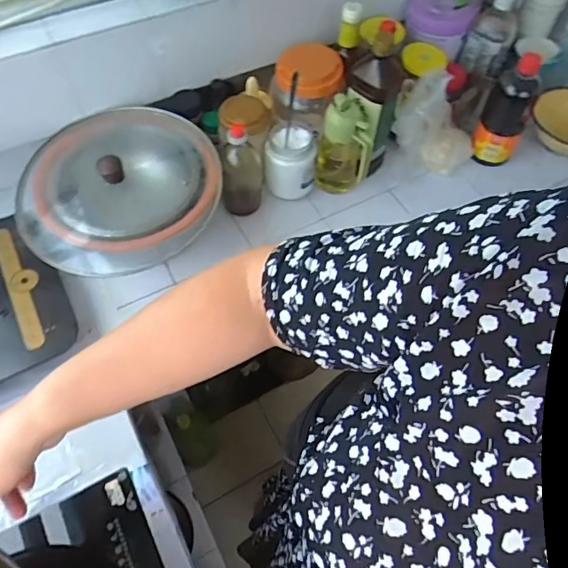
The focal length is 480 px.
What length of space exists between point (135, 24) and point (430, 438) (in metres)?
0.788

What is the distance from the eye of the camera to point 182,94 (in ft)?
2.895

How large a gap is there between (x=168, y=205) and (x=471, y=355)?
60.2 cm

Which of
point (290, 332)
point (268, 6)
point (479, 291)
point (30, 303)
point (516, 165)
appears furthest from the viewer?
point (516, 165)

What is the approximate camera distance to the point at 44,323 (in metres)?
0.738

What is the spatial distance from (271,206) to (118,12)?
40.1cm

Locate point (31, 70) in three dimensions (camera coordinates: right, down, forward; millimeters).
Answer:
(-394, -333, 753)

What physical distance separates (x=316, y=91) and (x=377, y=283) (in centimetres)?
63.5

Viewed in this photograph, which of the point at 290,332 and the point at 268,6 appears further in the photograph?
the point at 268,6

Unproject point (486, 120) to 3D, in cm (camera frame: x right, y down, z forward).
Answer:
(38.7, -31.3, 92.2)

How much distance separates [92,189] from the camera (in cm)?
77.7

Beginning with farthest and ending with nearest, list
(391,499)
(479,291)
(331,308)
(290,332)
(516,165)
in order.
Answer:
(516,165), (290,332), (331,308), (391,499), (479,291)

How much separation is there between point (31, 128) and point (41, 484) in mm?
581

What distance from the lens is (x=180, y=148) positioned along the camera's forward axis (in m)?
0.827

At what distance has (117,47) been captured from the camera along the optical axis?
31.57 inches

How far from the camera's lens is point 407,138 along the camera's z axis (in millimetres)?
942

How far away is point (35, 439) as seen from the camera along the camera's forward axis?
0.363m

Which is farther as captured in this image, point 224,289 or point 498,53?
point 498,53

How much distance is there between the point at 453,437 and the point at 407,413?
0.028m

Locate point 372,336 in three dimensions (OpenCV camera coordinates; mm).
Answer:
(57, 34, 309)

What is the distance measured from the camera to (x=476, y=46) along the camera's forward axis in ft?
3.153

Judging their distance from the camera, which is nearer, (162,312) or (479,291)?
(479,291)

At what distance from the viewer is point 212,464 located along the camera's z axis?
131.5 centimetres
